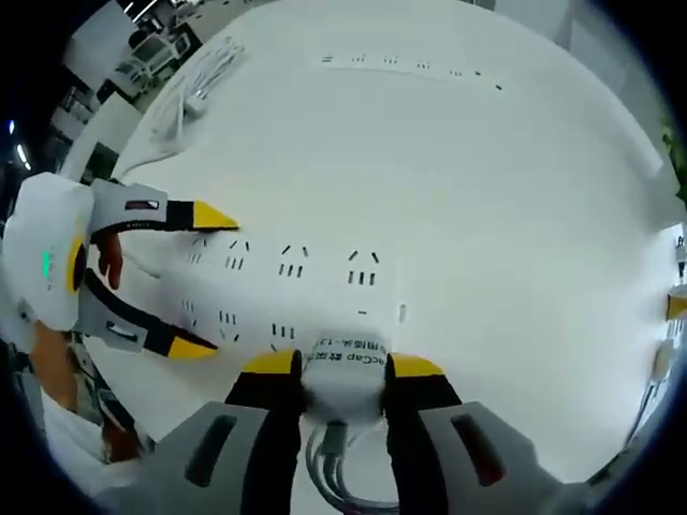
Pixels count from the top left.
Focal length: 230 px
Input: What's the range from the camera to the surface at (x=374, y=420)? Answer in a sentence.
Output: It's 8.0cm away.
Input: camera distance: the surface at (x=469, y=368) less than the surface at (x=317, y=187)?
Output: yep
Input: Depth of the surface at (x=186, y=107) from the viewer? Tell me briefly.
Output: Looks like 21.2cm.
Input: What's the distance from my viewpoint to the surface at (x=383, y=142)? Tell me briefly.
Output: About 17.8cm from the camera.
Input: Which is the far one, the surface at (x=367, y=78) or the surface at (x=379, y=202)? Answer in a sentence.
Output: The farther one is the surface at (x=367, y=78).
